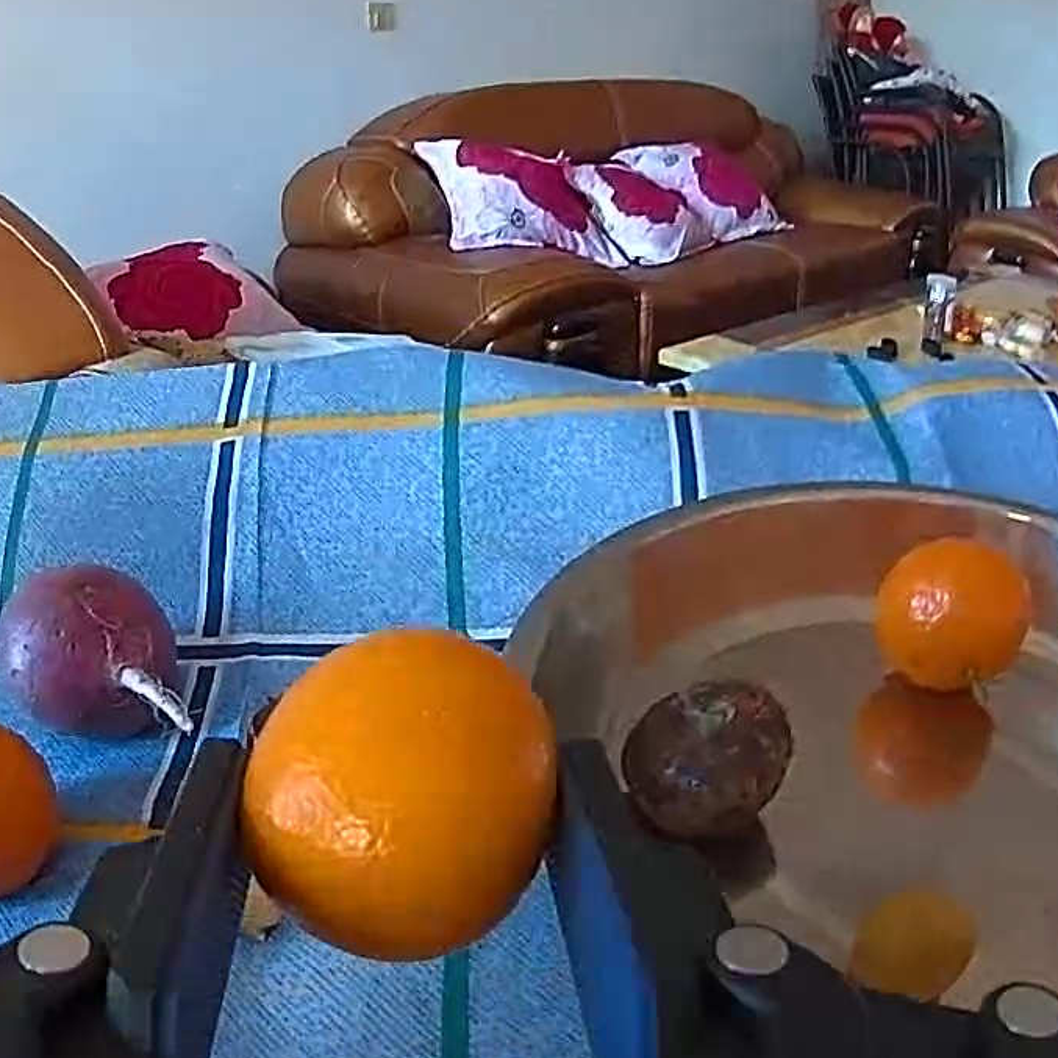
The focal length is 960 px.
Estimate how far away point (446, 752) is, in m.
0.102
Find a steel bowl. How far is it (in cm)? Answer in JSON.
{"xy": [708, 535], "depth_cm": 28.5}
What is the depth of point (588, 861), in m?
0.092
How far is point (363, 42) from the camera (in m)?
2.607
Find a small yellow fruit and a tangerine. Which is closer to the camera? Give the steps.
Small yellow fruit: at (400, 797), depth ≈ 9.9 cm
Tangerine: at (950, 610), depth ≈ 23.5 cm
Comparison: 9.9 < 23.5
Closer to the camera: small yellow fruit
